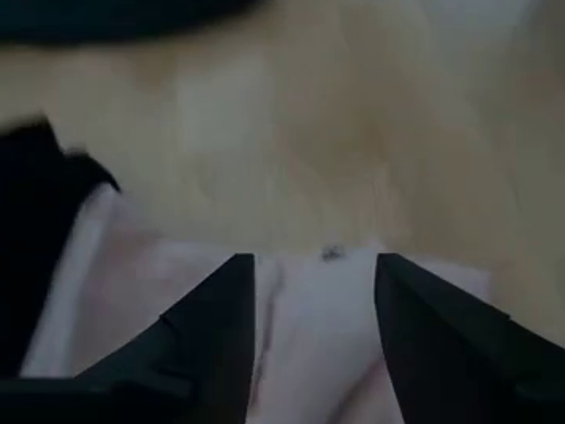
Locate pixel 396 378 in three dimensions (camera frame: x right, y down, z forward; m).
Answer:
(0.021, 0.030, 0.095)

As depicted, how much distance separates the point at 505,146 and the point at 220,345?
0.601ft

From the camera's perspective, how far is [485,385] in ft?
0.211

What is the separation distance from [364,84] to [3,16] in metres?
0.198

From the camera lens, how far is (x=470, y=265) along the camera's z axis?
7.29 inches

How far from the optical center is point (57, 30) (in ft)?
0.873

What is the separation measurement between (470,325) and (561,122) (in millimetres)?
181

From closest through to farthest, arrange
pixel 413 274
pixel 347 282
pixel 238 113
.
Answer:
pixel 413 274
pixel 347 282
pixel 238 113

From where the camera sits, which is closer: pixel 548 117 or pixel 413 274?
pixel 413 274

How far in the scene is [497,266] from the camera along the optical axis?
7.26 inches

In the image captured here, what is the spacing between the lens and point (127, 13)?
0.264 metres

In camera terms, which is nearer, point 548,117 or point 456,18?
point 548,117

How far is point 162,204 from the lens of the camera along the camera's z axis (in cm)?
20.8

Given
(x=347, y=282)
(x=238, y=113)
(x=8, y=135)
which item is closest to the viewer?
(x=347, y=282)

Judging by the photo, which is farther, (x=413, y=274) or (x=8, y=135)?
(x=8, y=135)

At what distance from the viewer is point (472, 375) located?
0.221ft

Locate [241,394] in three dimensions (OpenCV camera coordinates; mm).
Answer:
(-7, 30, 86)

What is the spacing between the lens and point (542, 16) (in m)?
0.258

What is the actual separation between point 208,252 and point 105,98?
10.9 centimetres

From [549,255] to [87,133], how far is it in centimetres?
19.8

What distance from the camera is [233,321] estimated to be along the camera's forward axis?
7.6cm

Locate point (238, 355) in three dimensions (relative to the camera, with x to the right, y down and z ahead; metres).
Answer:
(-0.007, 0.022, 0.080)

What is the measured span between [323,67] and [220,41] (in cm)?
5.8
